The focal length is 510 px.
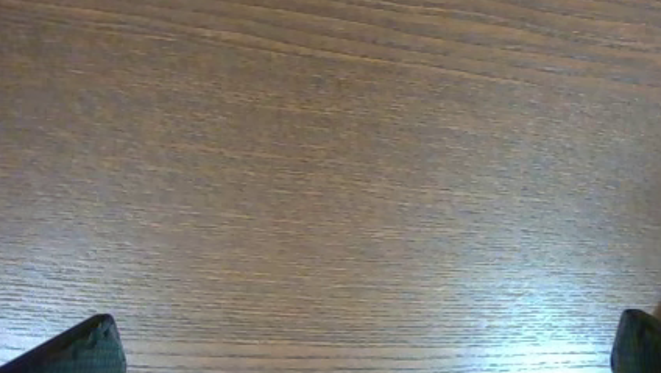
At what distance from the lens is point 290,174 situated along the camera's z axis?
22.8 centimetres

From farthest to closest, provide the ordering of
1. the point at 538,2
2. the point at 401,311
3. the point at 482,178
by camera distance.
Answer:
the point at 401,311, the point at 482,178, the point at 538,2

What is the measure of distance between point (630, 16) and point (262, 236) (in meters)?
0.19

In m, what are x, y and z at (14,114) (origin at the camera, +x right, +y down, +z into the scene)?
(-0.132, -0.030, 0.221)

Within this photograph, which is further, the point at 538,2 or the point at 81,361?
the point at 538,2

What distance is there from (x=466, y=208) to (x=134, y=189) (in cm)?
15.0

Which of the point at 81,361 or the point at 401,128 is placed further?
the point at 401,128

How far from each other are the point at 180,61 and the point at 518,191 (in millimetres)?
160

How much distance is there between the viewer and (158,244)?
0.24m

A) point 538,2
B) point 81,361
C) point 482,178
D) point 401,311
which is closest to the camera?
point 81,361

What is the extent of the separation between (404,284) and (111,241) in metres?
0.14

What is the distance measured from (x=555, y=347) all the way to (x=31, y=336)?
257mm

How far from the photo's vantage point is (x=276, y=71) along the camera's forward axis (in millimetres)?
214

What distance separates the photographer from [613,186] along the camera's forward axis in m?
0.23

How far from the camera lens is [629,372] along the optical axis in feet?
0.29

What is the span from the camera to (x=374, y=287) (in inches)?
9.66

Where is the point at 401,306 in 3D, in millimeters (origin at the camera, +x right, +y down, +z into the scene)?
(35, 58, 248)

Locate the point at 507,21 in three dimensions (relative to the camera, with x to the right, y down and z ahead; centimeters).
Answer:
(7.5, -7.0, 20.7)

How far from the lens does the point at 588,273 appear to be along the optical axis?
243 millimetres

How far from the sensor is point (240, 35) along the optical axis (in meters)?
0.21

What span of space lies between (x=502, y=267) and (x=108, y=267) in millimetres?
185

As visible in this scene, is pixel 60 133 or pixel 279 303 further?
pixel 279 303

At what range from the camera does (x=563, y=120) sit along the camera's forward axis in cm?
22.0
